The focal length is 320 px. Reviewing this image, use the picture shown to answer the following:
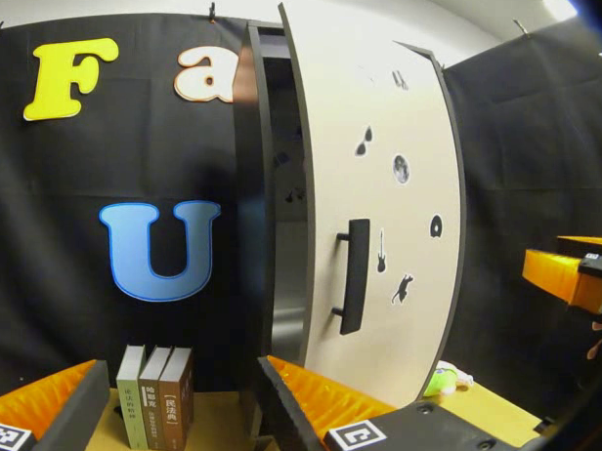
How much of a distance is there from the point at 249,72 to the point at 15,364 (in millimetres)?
1100

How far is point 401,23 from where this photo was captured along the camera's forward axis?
3.866ft

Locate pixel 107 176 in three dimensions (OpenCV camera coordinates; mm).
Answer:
(-522, -157, 725)

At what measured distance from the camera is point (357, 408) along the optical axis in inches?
4.15

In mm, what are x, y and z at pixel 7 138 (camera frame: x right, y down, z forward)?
(-808, -298, 562)

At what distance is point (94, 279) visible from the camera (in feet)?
2.36

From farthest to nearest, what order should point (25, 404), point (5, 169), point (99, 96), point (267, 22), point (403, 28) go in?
point (403, 28) → point (99, 96) → point (5, 169) → point (267, 22) → point (25, 404)

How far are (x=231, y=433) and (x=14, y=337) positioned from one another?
0.70 m

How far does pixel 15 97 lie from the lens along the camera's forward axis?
562 mm

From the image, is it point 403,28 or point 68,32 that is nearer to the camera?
point 68,32

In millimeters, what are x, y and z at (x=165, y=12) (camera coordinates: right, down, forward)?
(-380, -856, 781)

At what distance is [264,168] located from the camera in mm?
445

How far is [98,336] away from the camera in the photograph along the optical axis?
722 millimetres

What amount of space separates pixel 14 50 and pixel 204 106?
2.358 ft

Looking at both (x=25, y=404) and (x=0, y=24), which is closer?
(x=25, y=404)

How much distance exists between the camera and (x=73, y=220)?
0.69m

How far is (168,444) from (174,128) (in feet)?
3.11

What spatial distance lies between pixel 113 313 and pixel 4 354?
40.8 cm

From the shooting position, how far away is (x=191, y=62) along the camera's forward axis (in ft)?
2.69

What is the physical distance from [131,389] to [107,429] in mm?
257

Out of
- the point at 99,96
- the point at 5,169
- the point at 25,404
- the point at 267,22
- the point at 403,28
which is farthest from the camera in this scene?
the point at 403,28

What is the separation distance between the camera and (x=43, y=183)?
63.5cm

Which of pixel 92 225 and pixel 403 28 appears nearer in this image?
pixel 92 225
